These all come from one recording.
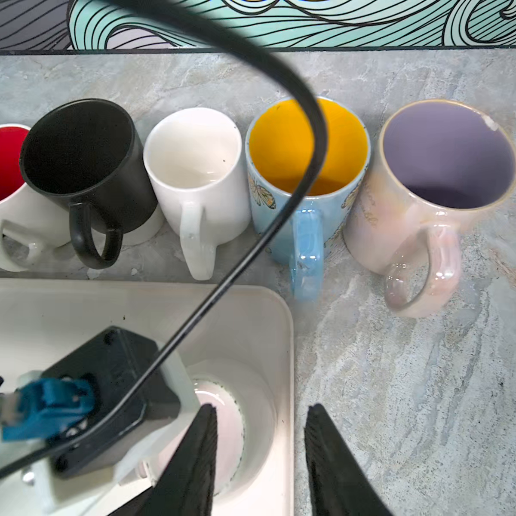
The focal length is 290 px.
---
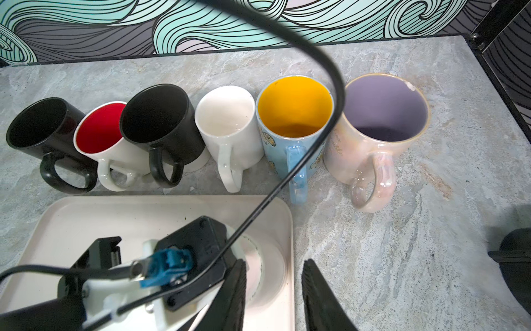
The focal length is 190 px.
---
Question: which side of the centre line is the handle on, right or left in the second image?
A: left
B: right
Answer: A

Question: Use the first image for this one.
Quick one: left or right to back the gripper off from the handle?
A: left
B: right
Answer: A

